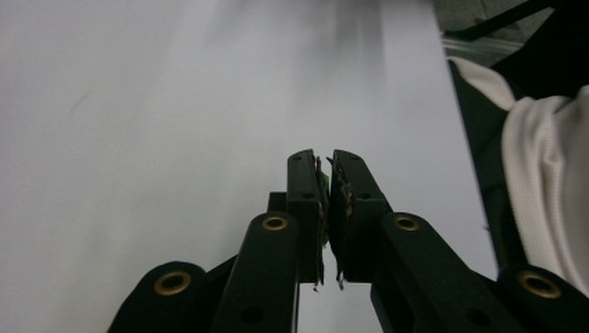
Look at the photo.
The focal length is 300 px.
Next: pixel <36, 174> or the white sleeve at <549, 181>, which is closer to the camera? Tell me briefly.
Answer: Pixel <36, 174>.
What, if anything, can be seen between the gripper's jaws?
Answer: A small bit of something green
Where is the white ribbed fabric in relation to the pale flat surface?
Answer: To the right of it, beyond its edge
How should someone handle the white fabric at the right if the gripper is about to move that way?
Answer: Move it clear of the gripper
